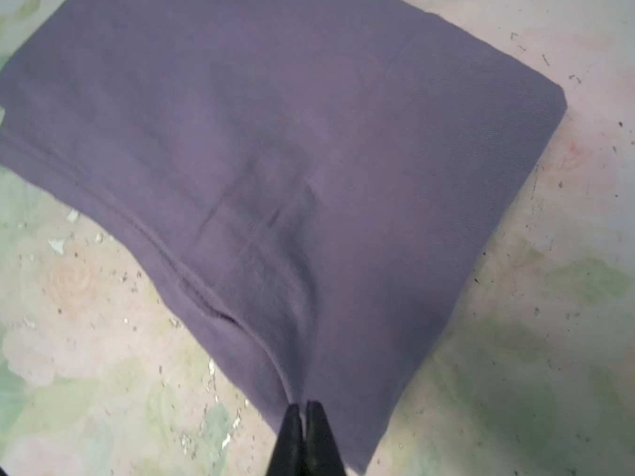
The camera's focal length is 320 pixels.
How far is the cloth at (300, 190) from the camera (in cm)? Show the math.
Real span: about 38.9 cm
Edge pixels: (31, 36), (463, 283)
Span in pixels = sqrt((463 - 31)^2 + (283 - 36)^2) = 498 px
Depth = focal length * real span / span in pixels = 320 * 38.9 / 498 = 25.0 cm
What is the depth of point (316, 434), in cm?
7.8
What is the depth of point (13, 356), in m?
0.225
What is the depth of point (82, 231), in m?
0.238
